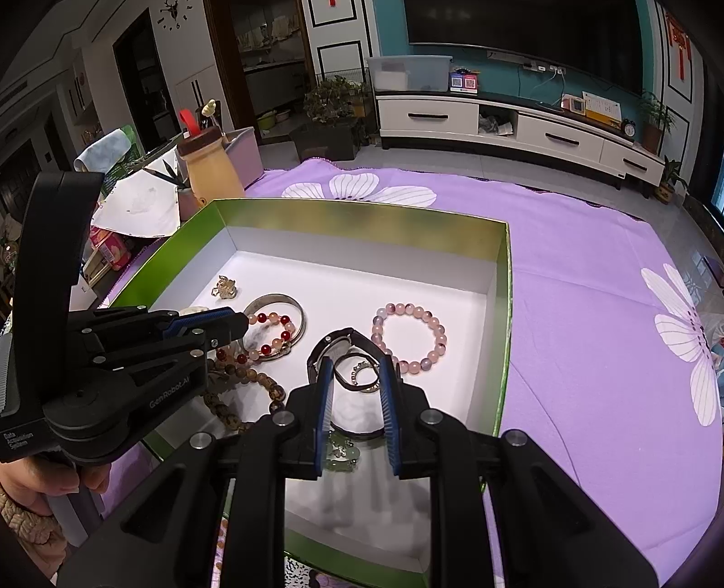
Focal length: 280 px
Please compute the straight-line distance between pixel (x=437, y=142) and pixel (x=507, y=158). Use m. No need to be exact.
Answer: 0.46 m
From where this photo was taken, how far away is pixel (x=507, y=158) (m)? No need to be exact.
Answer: 1.41 m
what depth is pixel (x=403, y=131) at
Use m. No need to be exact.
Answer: 1.49 m
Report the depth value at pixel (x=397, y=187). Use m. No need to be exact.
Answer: 0.36 m
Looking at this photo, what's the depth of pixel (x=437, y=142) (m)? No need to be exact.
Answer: 1.50 m
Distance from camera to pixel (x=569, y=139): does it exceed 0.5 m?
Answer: yes
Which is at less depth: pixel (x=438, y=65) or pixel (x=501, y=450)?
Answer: pixel (x=501, y=450)
